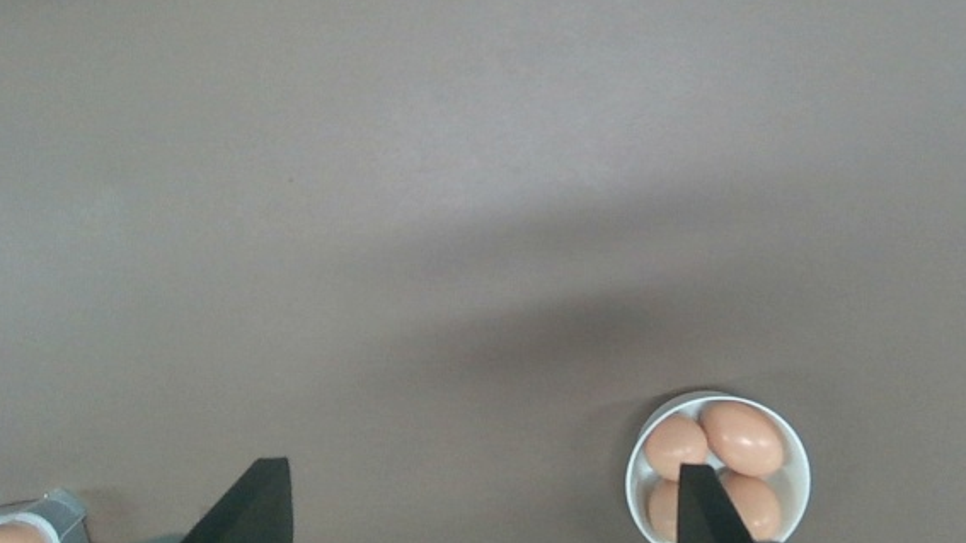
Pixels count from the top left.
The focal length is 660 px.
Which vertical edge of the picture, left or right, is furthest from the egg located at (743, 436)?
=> left
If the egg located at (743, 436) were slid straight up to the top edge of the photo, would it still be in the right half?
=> yes
